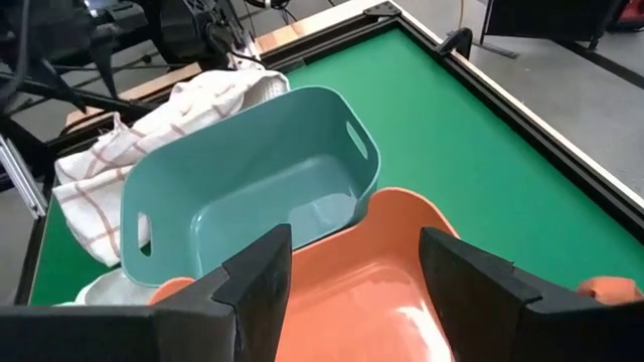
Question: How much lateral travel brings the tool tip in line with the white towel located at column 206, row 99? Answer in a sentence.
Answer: The TCP must translate sideways to align with the white towel located at column 206, row 99, by 0.185 m to the left.

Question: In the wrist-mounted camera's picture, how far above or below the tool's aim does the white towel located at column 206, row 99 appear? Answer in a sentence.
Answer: The vertical component of the white towel located at column 206, row 99's offset from the gripper axis, in the wrist image, is 0.005 m up.

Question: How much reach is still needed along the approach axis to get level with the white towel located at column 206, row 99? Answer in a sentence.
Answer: Depth-wise, along the approach, the white towel located at column 206, row 99 lies in front of the fingers by 0.386 m.

